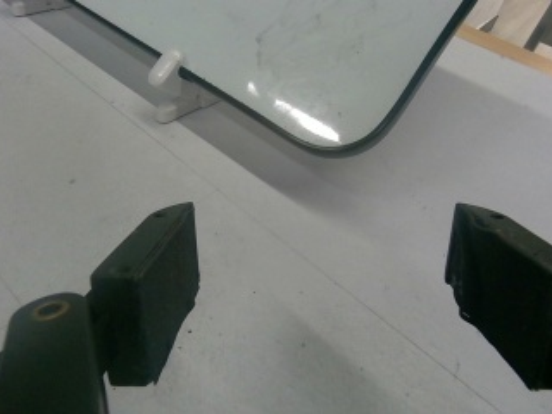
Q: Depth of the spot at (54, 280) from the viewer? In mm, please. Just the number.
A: 154
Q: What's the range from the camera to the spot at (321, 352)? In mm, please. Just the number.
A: 145
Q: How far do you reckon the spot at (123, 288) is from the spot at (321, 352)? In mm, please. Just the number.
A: 99
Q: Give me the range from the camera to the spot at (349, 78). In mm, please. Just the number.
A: 169
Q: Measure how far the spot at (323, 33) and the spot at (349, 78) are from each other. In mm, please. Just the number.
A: 27
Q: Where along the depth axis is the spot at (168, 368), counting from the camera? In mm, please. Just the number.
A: 136
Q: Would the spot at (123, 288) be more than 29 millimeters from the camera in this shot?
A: yes
